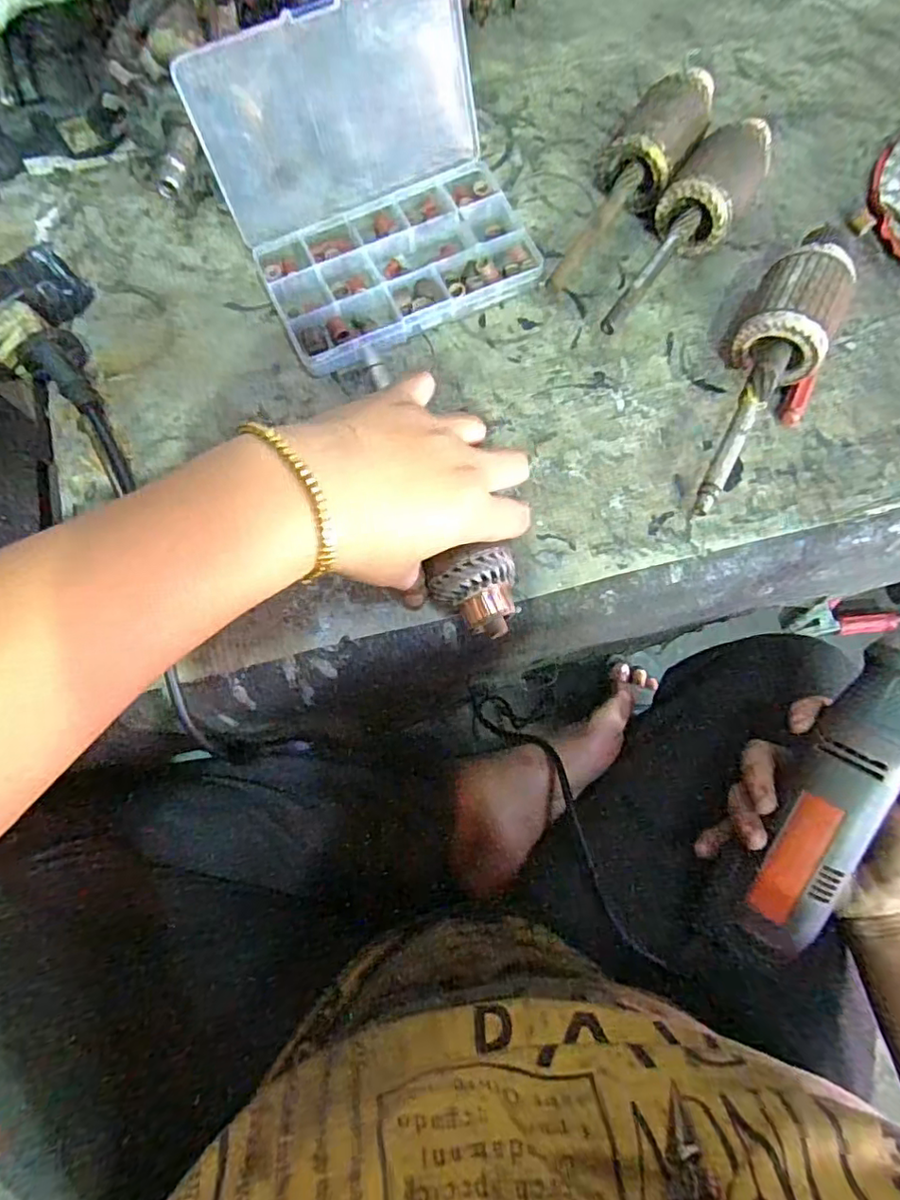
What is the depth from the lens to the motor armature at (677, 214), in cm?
38.4
